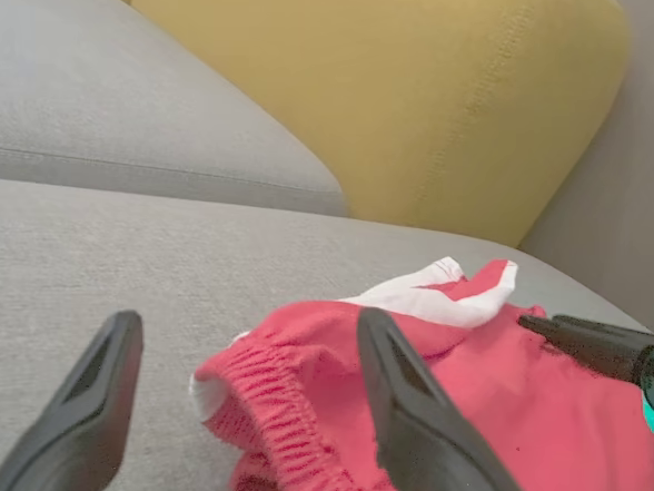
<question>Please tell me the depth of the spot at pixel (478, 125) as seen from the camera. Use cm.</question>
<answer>It's 69.9 cm away.</answer>
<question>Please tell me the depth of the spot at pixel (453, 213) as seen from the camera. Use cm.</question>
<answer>About 75.3 cm from the camera.</answer>
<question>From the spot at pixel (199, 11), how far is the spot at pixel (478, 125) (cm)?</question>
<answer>Close to 71.2 cm.</answer>
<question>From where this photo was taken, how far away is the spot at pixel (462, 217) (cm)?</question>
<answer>It's roughly 76.8 cm from the lens.</answer>
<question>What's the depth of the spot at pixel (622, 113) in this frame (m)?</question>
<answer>About 0.855 m.</answer>
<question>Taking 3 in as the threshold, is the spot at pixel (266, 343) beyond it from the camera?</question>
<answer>Yes.</answer>
